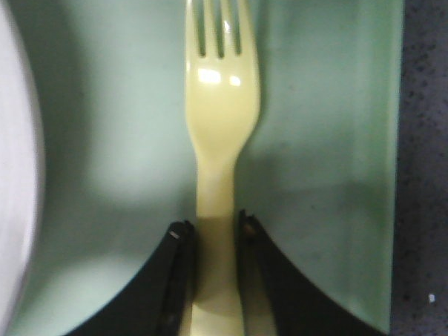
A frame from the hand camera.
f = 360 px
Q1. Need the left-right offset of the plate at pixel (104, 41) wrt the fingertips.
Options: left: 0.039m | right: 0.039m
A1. left: 0.039m

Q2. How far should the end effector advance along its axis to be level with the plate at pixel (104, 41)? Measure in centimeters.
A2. 3.1cm

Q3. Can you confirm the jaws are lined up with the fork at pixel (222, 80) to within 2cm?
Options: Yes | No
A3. No

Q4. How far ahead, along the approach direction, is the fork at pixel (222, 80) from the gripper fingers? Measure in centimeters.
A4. 1.7cm

